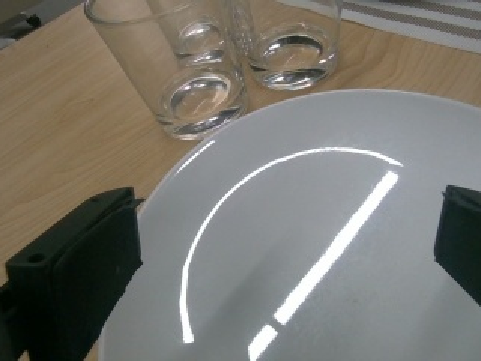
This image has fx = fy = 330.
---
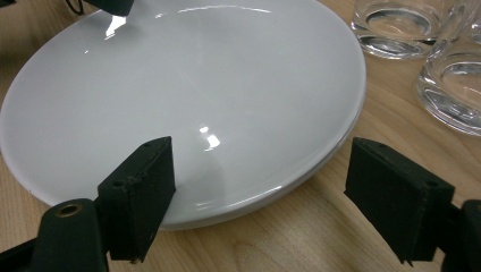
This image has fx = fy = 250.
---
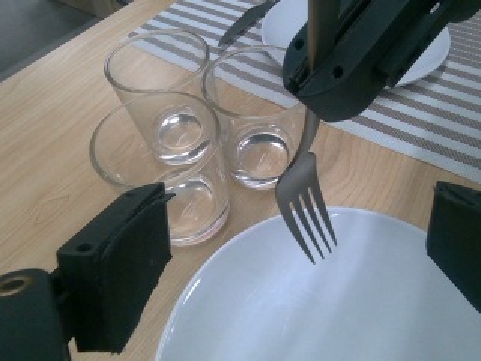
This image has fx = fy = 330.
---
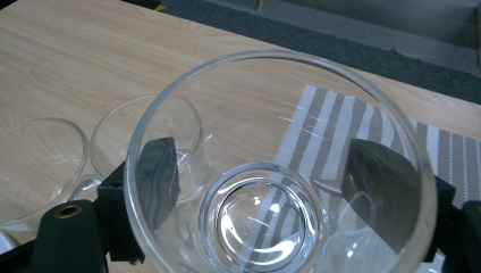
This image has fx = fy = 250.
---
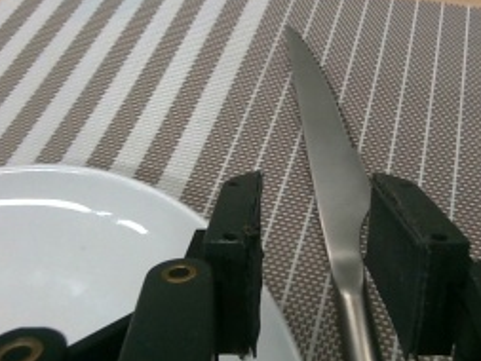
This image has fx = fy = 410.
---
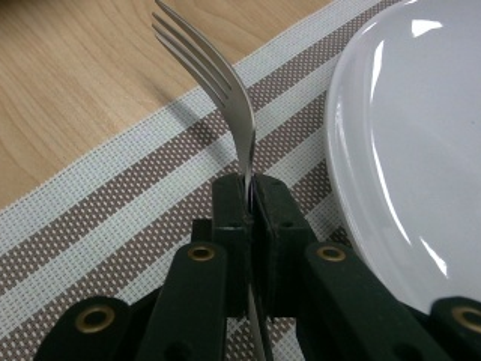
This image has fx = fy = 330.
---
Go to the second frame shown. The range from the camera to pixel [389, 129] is 13.8 cm.
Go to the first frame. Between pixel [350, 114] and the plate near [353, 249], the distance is 7.2 cm.
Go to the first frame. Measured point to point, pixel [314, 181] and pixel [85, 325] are 12.4 cm apart.
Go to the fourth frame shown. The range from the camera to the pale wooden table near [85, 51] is 33.9 cm.
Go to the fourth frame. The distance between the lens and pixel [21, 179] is 23.8 cm.
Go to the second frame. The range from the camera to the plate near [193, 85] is 16.6 cm.
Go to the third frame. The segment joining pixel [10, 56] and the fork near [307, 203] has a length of 176.4 cm.
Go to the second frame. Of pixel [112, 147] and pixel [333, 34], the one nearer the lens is pixel [112, 147].
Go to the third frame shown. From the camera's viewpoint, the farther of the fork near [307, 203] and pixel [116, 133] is pixel [116, 133].
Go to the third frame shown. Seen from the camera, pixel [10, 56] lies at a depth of 147.9 cm.
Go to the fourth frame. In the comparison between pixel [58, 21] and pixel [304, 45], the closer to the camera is pixel [58, 21].
